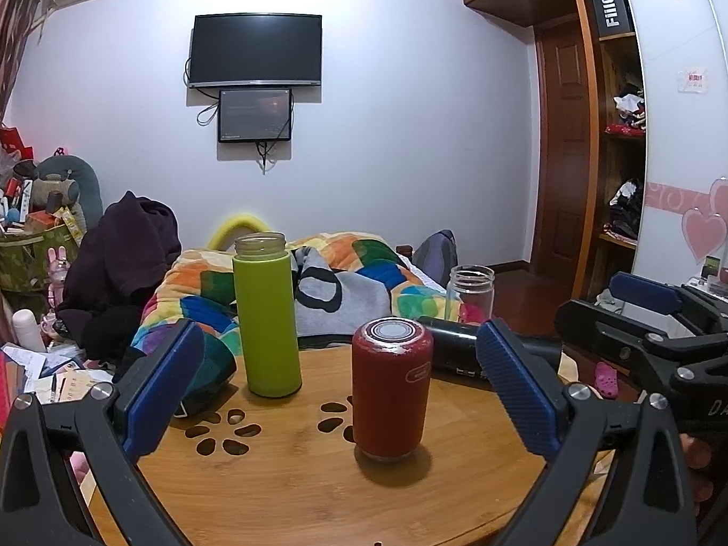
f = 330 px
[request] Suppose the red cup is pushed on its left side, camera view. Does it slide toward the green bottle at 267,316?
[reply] no
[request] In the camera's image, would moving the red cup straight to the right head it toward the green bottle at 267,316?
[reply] no
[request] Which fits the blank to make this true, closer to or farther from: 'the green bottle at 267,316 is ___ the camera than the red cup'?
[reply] farther from
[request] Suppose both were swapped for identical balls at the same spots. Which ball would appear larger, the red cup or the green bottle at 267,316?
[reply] the red cup
